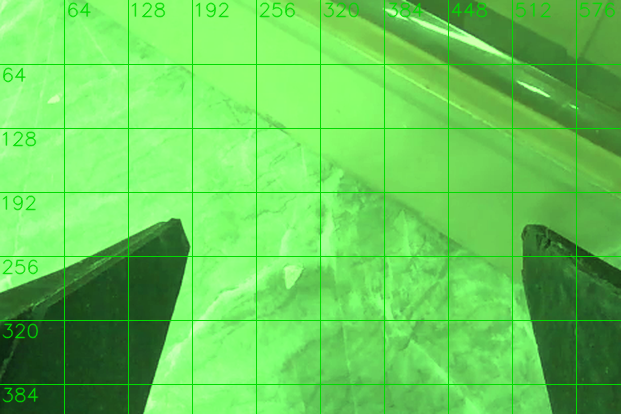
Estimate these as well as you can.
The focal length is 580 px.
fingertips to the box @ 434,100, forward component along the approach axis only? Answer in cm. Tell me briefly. Around 1.1cm forward.
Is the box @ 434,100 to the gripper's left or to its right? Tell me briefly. From what I can see, right.
